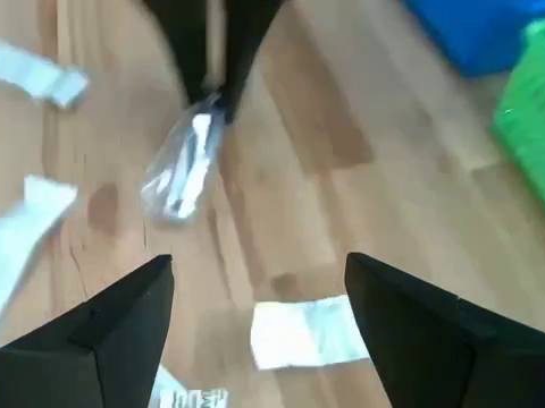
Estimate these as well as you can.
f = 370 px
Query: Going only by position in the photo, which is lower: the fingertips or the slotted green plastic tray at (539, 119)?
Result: the fingertips
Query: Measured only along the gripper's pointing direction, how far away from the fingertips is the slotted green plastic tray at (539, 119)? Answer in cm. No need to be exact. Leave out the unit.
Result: 9
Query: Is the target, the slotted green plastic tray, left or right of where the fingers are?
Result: right
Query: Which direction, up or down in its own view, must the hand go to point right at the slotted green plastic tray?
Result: up
